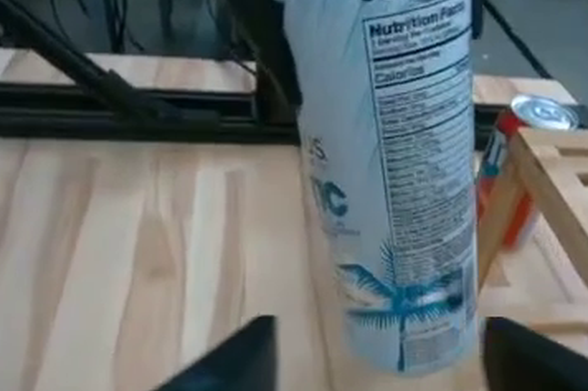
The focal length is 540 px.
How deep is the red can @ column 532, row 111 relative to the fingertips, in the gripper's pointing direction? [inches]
about 13.4 inches
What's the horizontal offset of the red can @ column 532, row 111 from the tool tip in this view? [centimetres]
14.0 centimetres to the right
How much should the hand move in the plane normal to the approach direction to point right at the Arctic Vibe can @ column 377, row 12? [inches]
0.1 inches to the left / 2.6 inches up
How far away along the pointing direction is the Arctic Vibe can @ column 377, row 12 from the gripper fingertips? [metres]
about 0.053 metres
